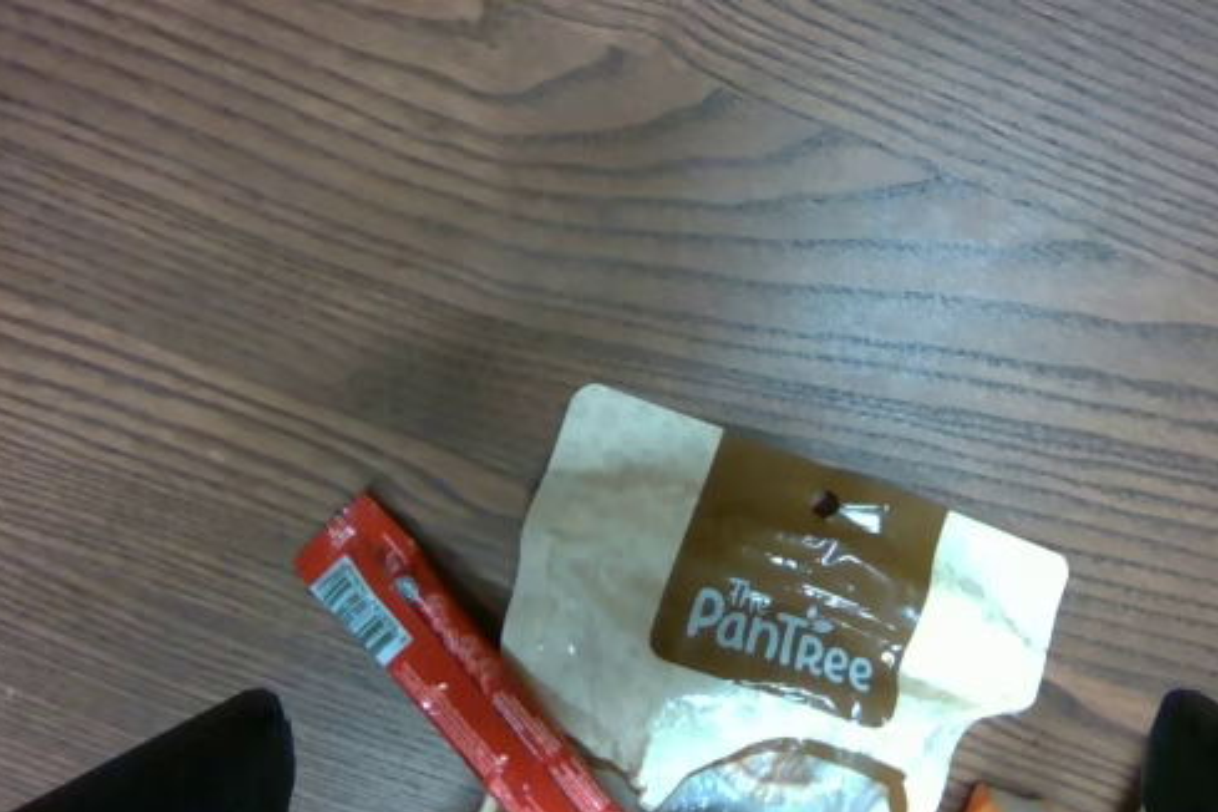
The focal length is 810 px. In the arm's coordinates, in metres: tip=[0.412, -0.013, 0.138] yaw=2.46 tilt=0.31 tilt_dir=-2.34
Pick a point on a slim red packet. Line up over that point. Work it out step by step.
Slim red packet: pixel (367, 574)
Going straight down, the gripper lands at: (688, 503)
Offset right in the picture ≈ -0.092 m
Offset up in the picture ≈ -0.022 m
Picture right, in the arm's axes = (cos(yaw), sin(yaw)) = (cos(2.46), sin(2.46)) = (-0.777, 0.630)
Picture up, in the arm's axes = (-sin(yaw), cos(yaw)) = (-0.630, -0.777)
Move = offset right · picture right + offset up · picture up = -0.092 · (-0.777, 0.630) + (-0.022) · (-0.630, -0.777) = (0.085, -0.041) m
Goal = tip + move = (0.412, -0.013) + (0.085, -0.041) = (0.497, -0.054) m
Distance to move = √(0.085² + (-0.041)²) = 0.094 m
Already lined up (within 0.02 m)? 0.094 ≥ 0.02, so no
